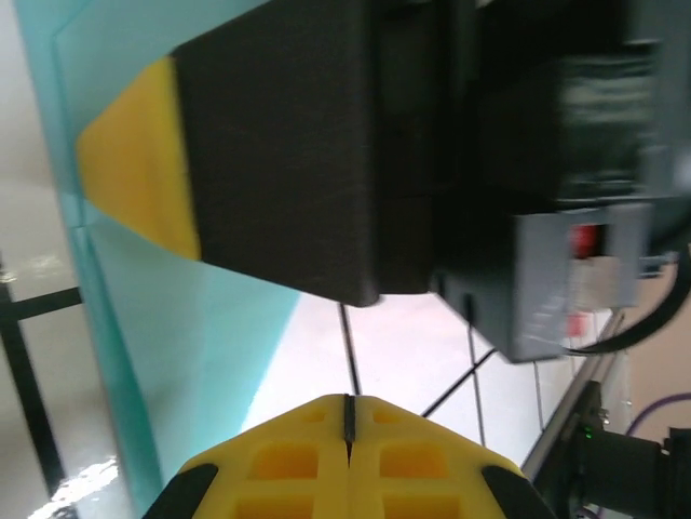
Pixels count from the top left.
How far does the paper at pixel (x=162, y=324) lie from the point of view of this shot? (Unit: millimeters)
Approximately 113 mm
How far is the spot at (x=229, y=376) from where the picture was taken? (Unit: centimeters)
Approximately 12.8 cm
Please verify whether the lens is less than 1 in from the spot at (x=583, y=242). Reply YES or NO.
NO
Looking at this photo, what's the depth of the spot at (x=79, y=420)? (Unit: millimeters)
Approximately 98 mm
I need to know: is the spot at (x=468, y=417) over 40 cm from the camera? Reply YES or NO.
NO
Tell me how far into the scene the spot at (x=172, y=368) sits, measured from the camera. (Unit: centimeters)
Approximately 11.5 cm
